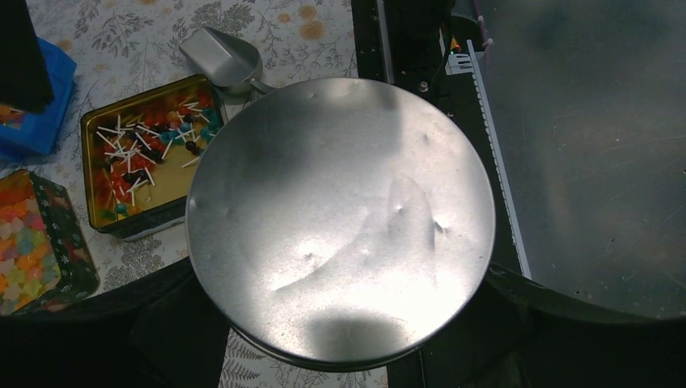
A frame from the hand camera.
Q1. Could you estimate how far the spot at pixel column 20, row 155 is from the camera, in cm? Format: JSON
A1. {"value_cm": 47.9}

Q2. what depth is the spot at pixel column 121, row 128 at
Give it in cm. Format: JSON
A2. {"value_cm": 47.7}

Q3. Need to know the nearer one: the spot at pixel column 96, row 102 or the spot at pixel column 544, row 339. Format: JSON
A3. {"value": "spot at pixel column 544, row 339"}

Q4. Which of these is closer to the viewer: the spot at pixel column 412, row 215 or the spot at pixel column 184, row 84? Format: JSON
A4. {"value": "spot at pixel column 412, row 215"}

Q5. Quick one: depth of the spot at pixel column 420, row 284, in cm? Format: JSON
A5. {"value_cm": 8.3}

